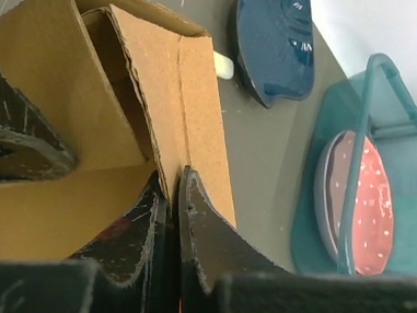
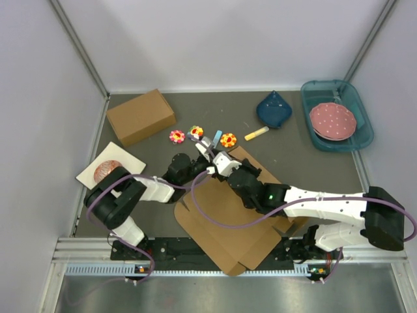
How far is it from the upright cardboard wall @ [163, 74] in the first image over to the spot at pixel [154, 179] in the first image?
3.6 centimetres.
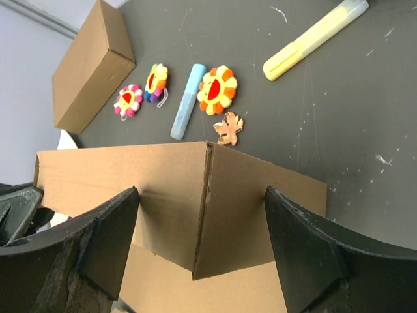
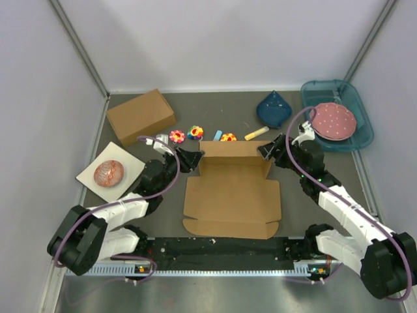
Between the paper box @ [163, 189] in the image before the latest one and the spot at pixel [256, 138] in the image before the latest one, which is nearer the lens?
The paper box @ [163, 189] in the image before the latest one.
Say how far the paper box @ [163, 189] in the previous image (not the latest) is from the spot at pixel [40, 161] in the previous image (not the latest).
22.1 centimetres.
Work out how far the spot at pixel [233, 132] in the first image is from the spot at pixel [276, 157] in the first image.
8.4 centimetres.
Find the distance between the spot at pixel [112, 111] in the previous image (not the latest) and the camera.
56.3 centimetres.
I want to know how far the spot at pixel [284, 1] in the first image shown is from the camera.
53.7 centimetres.
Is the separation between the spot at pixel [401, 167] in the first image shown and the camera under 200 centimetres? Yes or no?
Yes.
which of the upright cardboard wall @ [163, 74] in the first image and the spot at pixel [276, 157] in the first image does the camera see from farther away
The spot at pixel [276, 157] in the first image.
